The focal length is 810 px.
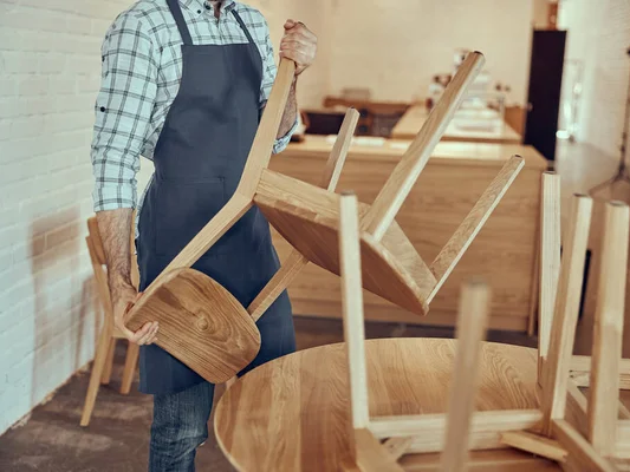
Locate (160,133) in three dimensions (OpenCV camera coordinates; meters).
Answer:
(-0.33, -0.22, 1.75)

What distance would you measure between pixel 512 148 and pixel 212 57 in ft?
10.9

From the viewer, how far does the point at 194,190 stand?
174 cm

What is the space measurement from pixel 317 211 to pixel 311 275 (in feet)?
10.8

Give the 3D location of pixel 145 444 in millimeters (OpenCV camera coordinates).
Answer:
(-600, 741, 2888)

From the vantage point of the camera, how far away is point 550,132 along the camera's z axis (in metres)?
9.22

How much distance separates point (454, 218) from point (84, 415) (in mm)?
2124

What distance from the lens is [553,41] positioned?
29.2 ft

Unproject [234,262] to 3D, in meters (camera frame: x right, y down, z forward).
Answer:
(-0.18, 0.06, 1.78)

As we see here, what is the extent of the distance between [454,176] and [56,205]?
202cm

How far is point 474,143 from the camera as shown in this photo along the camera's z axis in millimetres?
5265

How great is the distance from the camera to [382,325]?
4.40 m

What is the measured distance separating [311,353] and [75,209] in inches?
78.4

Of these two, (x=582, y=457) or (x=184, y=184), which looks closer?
(x=582, y=457)

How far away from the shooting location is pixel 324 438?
122 centimetres

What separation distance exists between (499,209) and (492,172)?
19 centimetres

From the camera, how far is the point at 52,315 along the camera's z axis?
3.22 metres

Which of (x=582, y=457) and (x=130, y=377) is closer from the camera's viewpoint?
(x=582, y=457)

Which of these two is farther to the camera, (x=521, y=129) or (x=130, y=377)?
(x=521, y=129)

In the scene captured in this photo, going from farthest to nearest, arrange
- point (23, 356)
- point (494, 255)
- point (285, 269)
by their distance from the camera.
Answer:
point (494, 255)
point (23, 356)
point (285, 269)

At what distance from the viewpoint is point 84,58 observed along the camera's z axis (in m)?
3.25

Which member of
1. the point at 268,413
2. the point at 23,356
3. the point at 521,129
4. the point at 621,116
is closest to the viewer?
the point at 268,413

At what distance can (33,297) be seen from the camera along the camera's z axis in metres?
3.05
